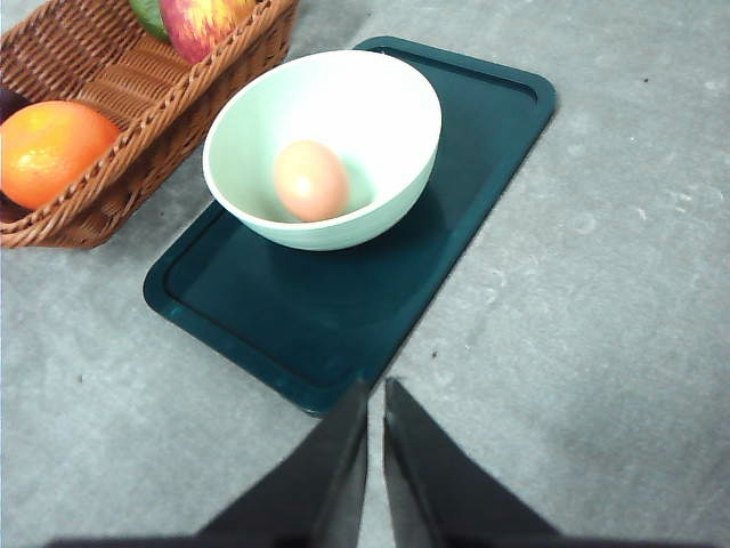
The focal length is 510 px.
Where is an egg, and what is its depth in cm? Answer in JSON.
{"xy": [310, 176], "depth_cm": 29.0}
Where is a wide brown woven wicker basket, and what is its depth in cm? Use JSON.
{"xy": [76, 50], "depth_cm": 41.8}
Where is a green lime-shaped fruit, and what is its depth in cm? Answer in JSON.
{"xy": [151, 22], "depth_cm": 39.8}
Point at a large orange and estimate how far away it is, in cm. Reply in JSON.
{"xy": [51, 142], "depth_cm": 30.7}
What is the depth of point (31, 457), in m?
0.279
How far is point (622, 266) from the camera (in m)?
0.280
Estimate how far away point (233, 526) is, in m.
0.069
